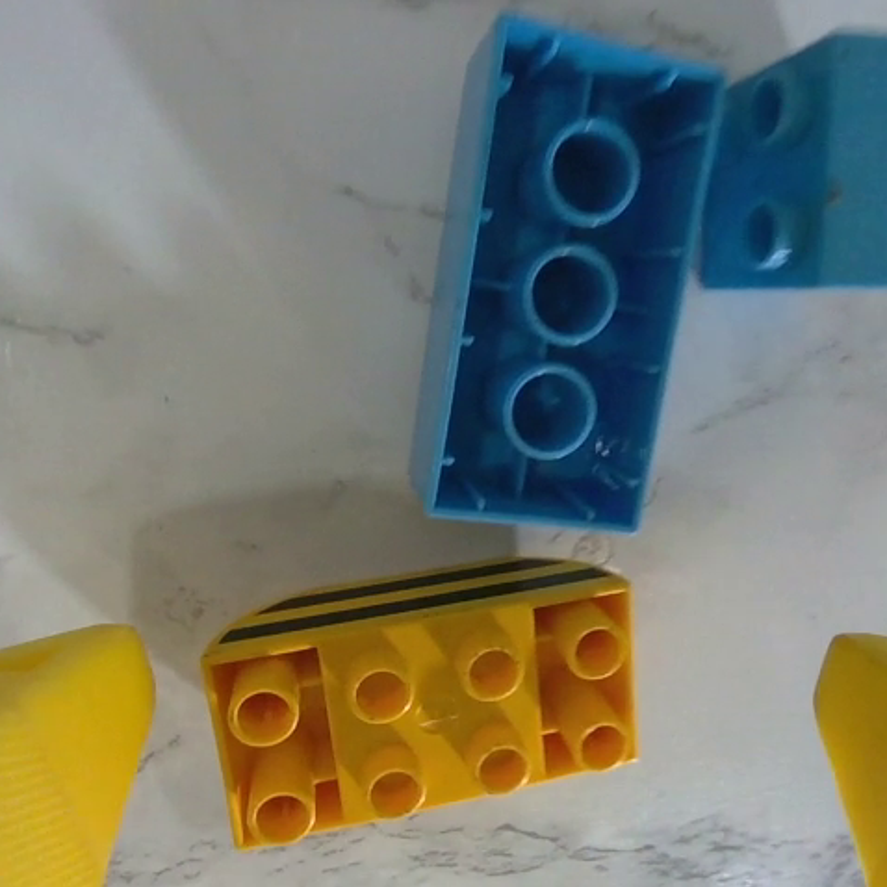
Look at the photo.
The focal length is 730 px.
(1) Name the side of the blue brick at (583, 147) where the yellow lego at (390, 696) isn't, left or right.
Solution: Right
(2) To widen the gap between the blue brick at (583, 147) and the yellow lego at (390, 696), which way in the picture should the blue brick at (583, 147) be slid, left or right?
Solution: Right
